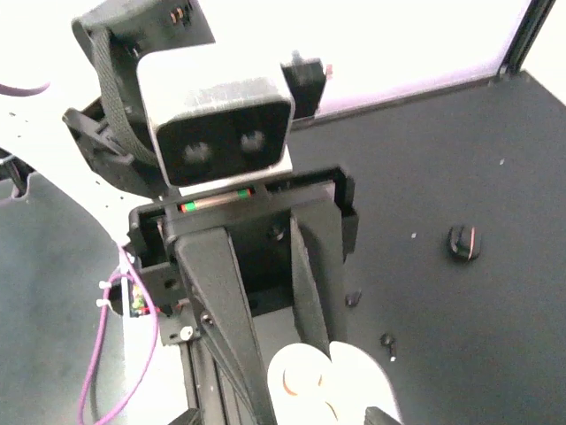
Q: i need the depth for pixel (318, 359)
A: 13.4 centimeters.
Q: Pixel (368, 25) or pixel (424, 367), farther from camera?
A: Pixel (368, 25), it's more distant.
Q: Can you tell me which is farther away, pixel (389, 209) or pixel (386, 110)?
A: I'd go with pixel (386, 110).
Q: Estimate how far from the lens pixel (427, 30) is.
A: Its depth is about 71.0 centimeters.
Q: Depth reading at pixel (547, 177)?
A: 63.3 centimeters, roughly.
